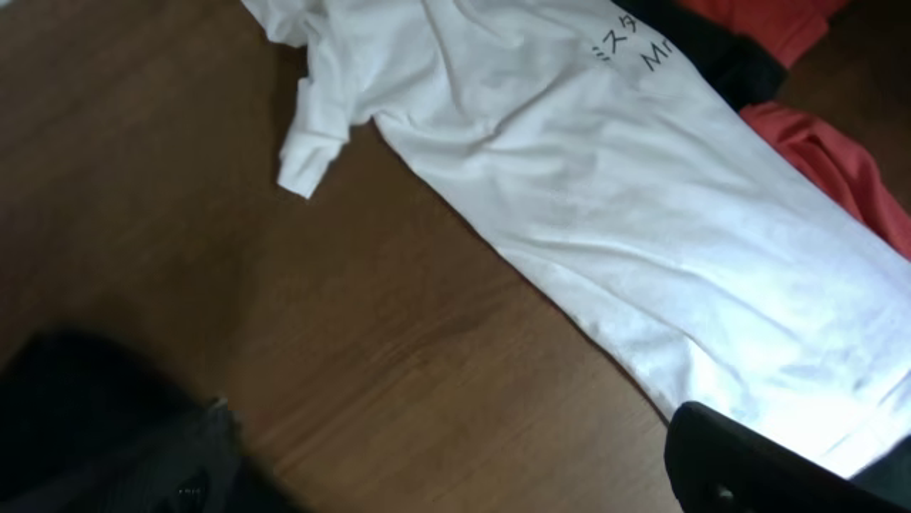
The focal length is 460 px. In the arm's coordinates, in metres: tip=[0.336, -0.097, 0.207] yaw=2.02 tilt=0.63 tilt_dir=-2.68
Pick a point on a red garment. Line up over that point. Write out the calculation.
Red garment: at (833, 161)
Where the gripper would land: (456, 372)
Error right in the picture: about 0.254 m
Error up in the picture: about 0.140 m
Picture right, in the arm's axes = (cos(yaw), sin(yaw)) = (cos(2.02), sin(2.02)) = (-0.434, 0.901)
Picture up, in the arm's axes = (-sin(yaw), cos(yaw)) = (-0.901, -0.434)
Move = error right * picture right + error up * picture up = 0.254 * (-0.434, 0.901) + 0.140 * (-0.901, -0.434) = (-0.236, 0.168) m
Goal = tip + move = (0.336, -0.097) + (-0.236, 0.168) = (0.100, 0.071) m
Distance to move = sqrt((-0.236)^2 + 0.168^2) = 0.290 m
Already lined up (within 0.02 m)? 0.290 >= 0.02, so no
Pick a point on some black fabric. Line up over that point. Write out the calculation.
Black fabric: at (745, 73)
Where the gripper would land: (456, 372)
Error right in the picture: about 0.198 m
Error up in the picture: about 0.201 m
Picture right, in the arm's axes = (cos(yaw), sin(yaw)) = (cos(2.02), sin(2.02)) = (-0.434, 0.901)
Picture up, in the arm's axes = (-sin(yaw), cos(yaw)) = (-0.901, -0.434)
Move = error right * picture right + error up * picture up = 0.198 * (-0.434, 0.901) + 0.201 * (-0.901, -0.434) = (-0.267, 0.091) m
Goal = tip + move = (0.336, -0.097) + (-0.267, 0.091) = (0.069, -0.006) m
Distance to move = sqrt((-0.267)^2 + 0.091^2) = 0.282 m
Already lined up (within 0.02 m)? 0.282 >= 0.02, so no
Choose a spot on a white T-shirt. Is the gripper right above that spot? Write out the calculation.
White T-shirt: at (543, 107)
Where the gripper would land: (456, 372)
Error right in the picture: about 0.057 m
Error up in the picture: about 0.173 m
Picture right, in the arm's axes = (cos(yaw), sin(yaw)) = (cos(2.02), sin(2.02)) = (-0.434, 0.901)
Picture up, in the arm's axes = (-sin(yaw), cos(yaw)) = (-0.901, -0.434)
Move = error right * picture right + error up * picture up = 0.057 * (-0.434, 0.901) + 0.173 * (-0.901, -0.434) = (-0.181, -0.024) m
Goal = tip + move = (0.336, -0.097) + (-0.181, -0.024) = (0.155, -0.121) m
Distance to move = sqrt((-0.181)^2 + (-0.024)^2) = 0.183 m
Lined up (within 0.02 m)? 0.183 >= 0.02, so no
